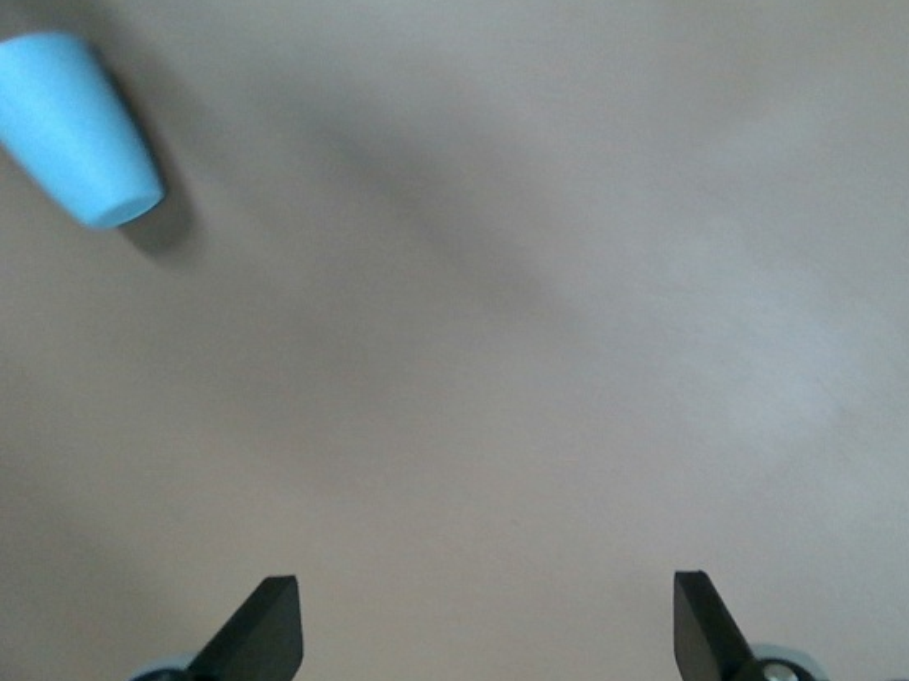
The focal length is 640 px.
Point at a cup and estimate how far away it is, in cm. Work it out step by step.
Position in the image: (76, 127)
Endpoints: (17, 161), (121, 98)
Size in the image = √((121 − 17)² + (161 − 98)²) = 122 px
True size ≈ 7.6 cm
Depth = focal length × true size / size in the image = 640 × 7.6 / 122 = 39.9 cm
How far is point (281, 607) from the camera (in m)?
0.14
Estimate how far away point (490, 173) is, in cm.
43.5
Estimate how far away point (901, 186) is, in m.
0.41
